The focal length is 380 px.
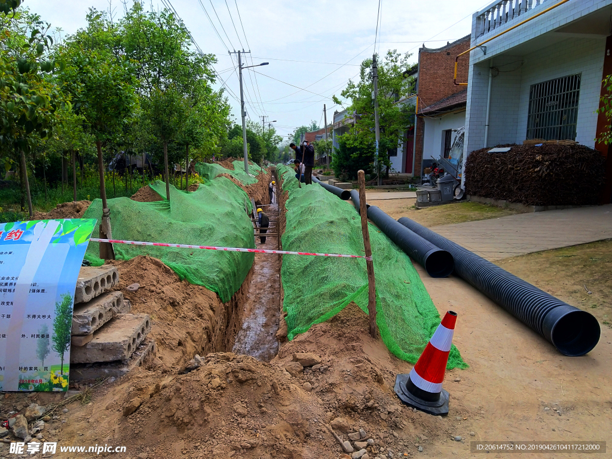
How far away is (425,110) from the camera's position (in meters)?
21.0

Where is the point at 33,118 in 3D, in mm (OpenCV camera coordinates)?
(-2222, -903, 3061)

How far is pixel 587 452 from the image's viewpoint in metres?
2.55

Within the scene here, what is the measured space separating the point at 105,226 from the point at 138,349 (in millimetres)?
3120

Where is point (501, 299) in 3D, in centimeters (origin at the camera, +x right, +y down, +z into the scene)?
(255, 92, 492)

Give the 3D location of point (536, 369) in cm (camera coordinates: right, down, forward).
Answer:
(220, 134, 360)

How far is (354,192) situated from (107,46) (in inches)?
406

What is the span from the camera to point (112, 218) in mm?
6508

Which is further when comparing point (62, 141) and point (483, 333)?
point (62, 141)

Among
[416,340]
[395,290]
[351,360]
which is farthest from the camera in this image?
[395,290]

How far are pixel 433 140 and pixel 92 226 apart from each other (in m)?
21.3

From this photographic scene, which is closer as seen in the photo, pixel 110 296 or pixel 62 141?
pixel 110 296

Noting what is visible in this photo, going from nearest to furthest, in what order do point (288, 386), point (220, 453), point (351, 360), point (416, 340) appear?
point (220, 453) → point (288, 386) → point (351, 360) → point (416, 340)

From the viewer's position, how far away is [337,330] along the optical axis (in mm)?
3844

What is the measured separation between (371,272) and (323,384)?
3.98 ft

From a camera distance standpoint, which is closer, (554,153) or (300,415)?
(300,415)

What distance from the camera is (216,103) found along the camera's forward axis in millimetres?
18719

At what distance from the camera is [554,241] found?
278 inches

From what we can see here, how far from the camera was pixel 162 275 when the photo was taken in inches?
191

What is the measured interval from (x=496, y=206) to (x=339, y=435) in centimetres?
1009

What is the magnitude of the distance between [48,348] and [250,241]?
6.04 metres

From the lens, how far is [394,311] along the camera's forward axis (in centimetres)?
416

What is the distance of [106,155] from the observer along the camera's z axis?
16.2m
